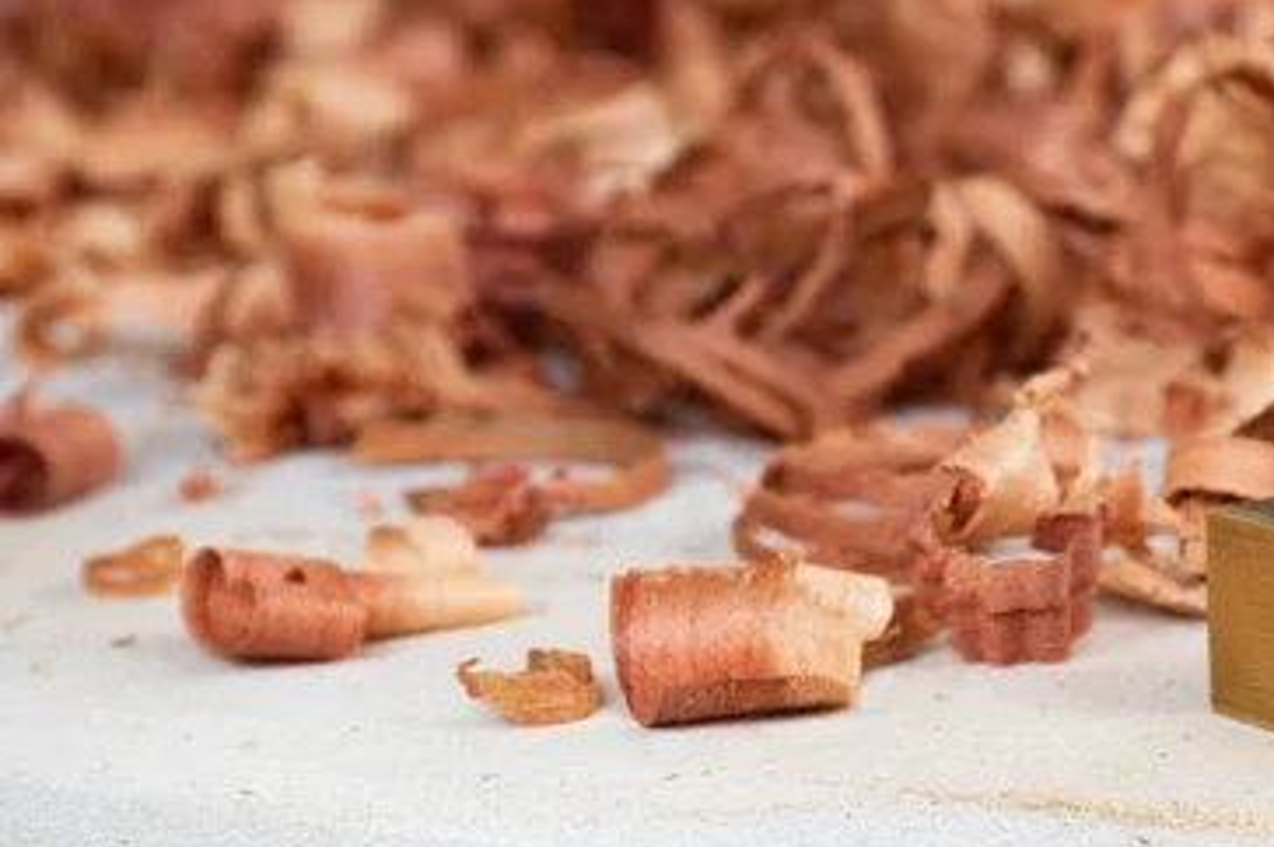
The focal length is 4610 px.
The camera sees the curled wood shaving at (323, 603) at a depth of 58.7 cm.
The point at (918, 222) lies at roughly 72.3 cm from the camera.
The camera sees the point at (652, 498) at a depth of 67.4 cm.
The curled wood shaving at (323, 603) and the point at (1209, 274) are 17.0 cm apart.
The distance from the camera to the point at (757, 194) is 72.8 cm.
The real-world distance between the point at (918, 222) and the point at (652, 498) is approximately 7.4 cm.
The range from the camera to the point at (1209, 274) is 70.4 cm.
